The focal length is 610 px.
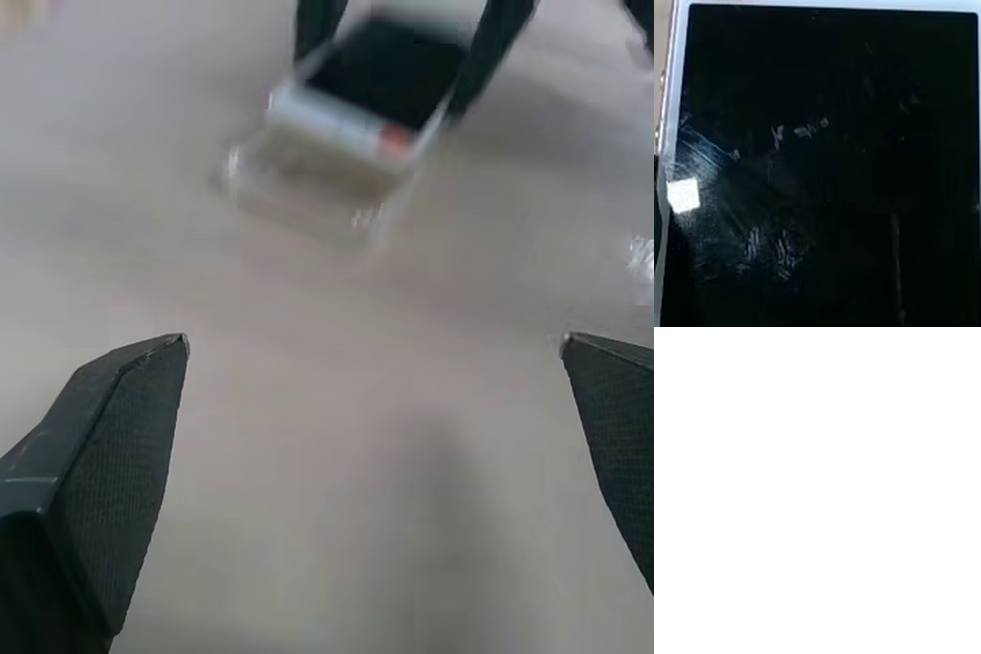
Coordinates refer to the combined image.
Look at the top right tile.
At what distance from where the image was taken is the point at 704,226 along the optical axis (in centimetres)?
9.7

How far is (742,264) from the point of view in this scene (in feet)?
0.316

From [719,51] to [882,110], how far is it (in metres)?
0.029

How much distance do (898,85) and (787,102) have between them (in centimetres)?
1.8

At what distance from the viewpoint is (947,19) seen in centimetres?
10.2

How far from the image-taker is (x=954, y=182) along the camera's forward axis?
99 millimetres

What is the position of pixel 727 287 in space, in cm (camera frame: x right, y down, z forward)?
(-1.4, 1.9, 9.6)

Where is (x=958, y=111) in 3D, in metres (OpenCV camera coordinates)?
(0.022, -0.008, 0.100)

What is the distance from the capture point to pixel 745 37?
101 millimetres

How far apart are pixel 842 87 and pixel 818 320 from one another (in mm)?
37

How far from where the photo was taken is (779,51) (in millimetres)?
101

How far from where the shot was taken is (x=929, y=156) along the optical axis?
9.9 cm

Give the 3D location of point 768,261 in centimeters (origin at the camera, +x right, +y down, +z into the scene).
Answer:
(-0.8, 1.5, 9.6)

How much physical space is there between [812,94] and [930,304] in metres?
0.037

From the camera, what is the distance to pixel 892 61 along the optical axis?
10.1 centimetres

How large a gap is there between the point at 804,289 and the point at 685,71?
0.040 m

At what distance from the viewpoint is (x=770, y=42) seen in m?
0.101
